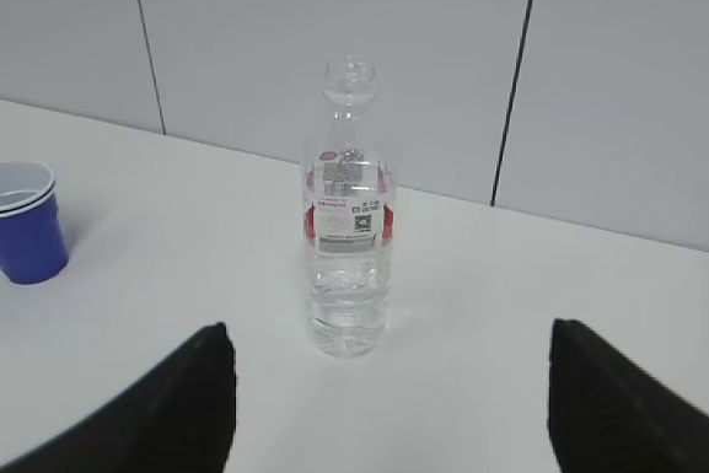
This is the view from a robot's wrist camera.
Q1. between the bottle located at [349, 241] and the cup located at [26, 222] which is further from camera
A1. The cup is further away.

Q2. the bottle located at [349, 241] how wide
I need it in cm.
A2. Around 5.6 cm, I'd say.

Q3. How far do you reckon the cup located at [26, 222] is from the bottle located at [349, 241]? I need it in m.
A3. Approximately 0.282 m.

